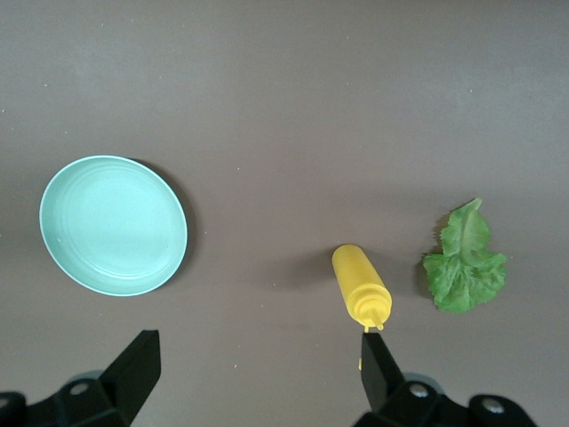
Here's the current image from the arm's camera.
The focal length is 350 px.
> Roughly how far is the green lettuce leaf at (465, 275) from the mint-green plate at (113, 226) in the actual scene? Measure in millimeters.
505 millimeters.
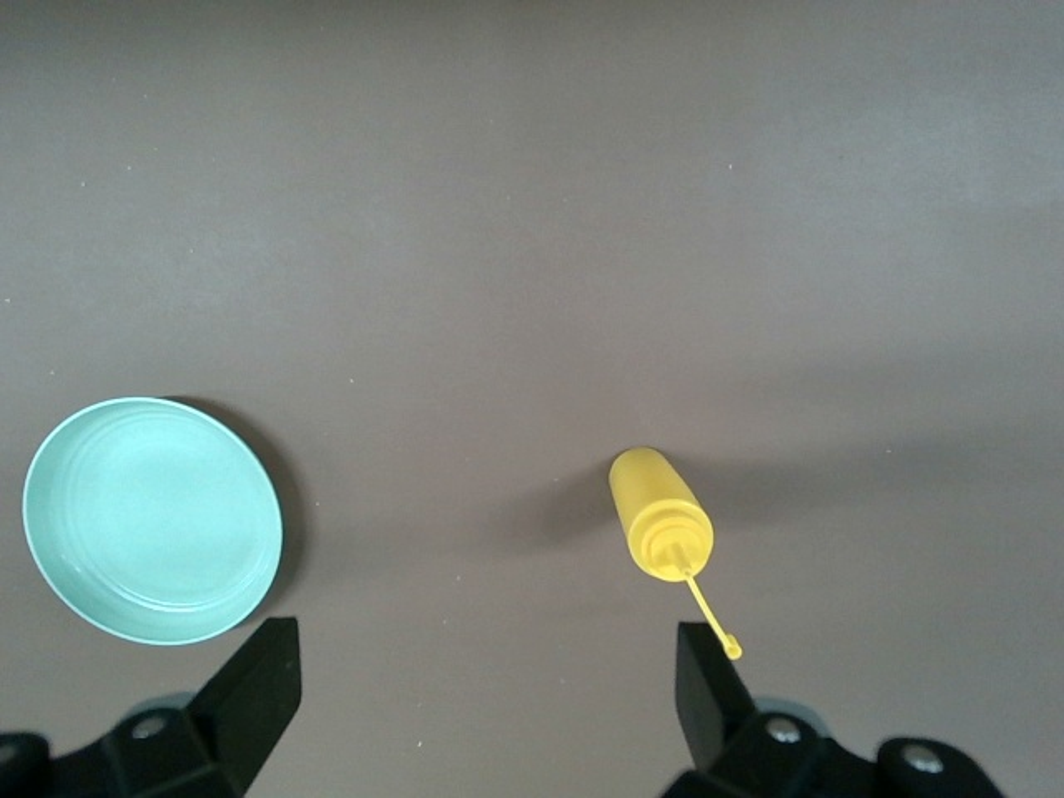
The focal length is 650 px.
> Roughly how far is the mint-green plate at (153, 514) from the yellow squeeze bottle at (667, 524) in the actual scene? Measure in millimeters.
405 millimeters.
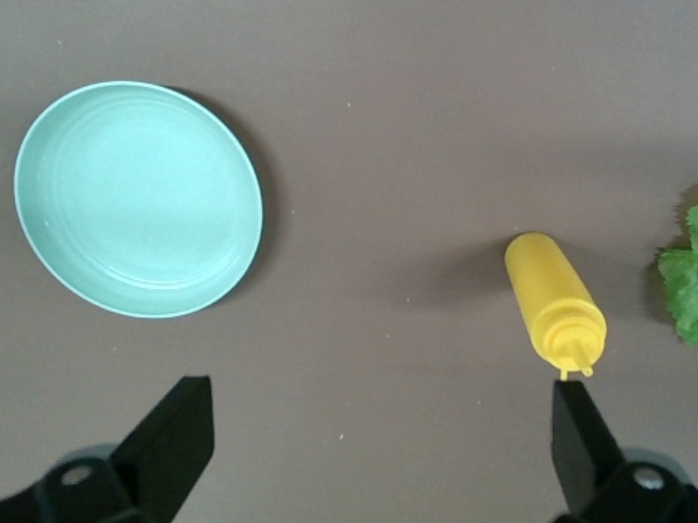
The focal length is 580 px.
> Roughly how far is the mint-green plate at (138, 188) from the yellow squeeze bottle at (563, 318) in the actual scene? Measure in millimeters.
355 millimeters.
